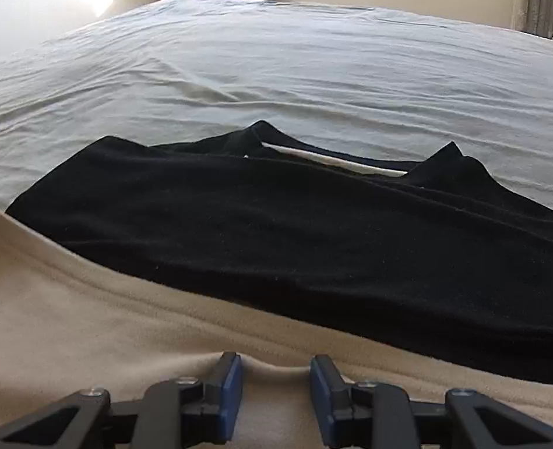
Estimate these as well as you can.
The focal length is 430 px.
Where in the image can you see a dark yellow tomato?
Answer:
Not found.
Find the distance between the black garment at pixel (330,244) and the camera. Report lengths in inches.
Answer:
8.7
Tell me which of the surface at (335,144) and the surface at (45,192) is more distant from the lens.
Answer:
surface at (335,144)
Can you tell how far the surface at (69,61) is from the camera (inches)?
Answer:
30.7
